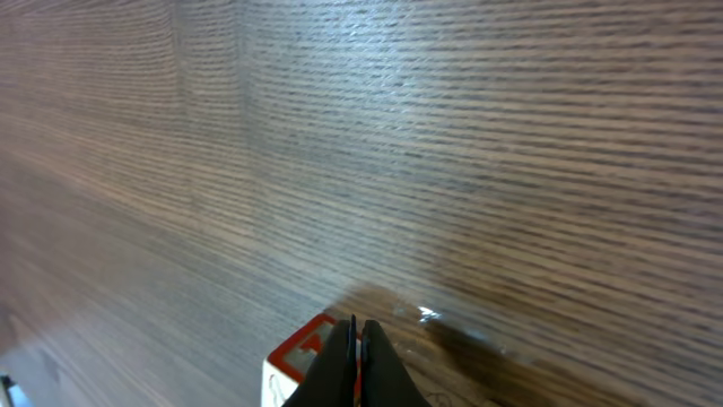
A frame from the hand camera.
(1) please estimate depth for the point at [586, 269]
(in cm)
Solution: 8.4 cm, roughly.
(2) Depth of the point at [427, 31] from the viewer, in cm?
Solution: Somewhere near 9.0 cm.
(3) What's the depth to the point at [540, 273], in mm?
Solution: Looks like 90 mm.
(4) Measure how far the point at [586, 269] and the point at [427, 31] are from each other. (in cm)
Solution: 6.8 cm
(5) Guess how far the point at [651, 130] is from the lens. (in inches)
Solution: It's about 2.8 in away.
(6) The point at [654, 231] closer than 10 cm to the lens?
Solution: yep
